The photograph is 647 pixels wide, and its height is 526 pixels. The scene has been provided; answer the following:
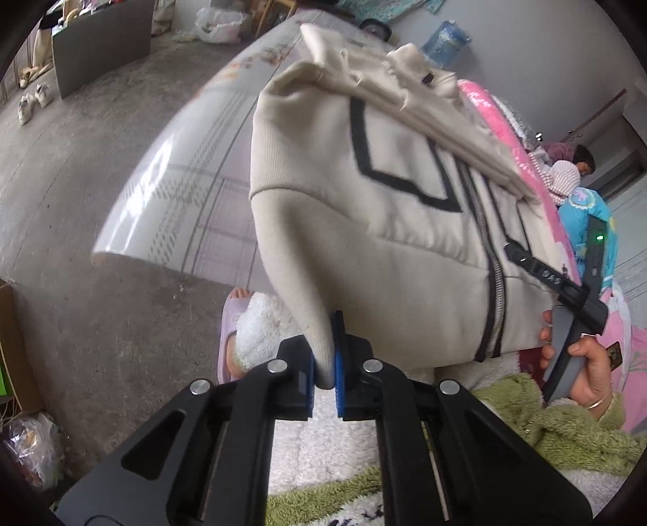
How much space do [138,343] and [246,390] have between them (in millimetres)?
600

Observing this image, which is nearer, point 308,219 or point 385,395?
point 385,395

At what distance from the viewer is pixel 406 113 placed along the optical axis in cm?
24.8

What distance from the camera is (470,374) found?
0.23m

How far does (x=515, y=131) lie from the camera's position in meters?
0.64

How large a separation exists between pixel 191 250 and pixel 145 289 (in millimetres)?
547

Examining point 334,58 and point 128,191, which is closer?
point 128,191

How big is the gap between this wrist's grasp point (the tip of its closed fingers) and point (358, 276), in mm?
33

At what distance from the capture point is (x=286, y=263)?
111 mm

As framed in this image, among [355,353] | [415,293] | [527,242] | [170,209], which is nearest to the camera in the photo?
[355,353]

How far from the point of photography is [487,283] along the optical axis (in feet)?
0.67

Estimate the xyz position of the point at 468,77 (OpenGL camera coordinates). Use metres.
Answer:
(1.286, 1.625, -1.496)

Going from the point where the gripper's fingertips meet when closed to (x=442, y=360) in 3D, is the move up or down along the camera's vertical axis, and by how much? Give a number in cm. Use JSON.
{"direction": "down", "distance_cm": 5.0}

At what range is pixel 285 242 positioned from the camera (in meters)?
0.12

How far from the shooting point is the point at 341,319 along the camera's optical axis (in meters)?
0.11

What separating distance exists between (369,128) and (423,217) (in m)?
0.10

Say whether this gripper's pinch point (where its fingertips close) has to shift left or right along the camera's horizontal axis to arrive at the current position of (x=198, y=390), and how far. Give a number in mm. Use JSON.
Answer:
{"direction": "left", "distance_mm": 38}

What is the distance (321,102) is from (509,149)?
515mm

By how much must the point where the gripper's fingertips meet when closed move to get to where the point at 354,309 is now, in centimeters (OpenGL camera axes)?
(1.7, 0.6, -0.6)

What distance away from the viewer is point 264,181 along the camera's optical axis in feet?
0.41

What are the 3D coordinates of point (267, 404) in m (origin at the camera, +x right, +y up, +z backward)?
(-0.016, -0.041, -0.061)

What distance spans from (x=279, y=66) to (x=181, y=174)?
18.4 cm

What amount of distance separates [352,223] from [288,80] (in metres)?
0.15

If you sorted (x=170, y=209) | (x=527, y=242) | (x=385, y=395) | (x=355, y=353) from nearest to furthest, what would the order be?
(x=385, y=395) → (x=355, y=353) → (x=170, y=209) → (x=527, y=242)

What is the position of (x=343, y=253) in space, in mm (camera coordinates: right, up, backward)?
(10, 3, -136)

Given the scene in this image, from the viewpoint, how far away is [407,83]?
0.961ft

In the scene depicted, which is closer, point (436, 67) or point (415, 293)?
point (415, 293)
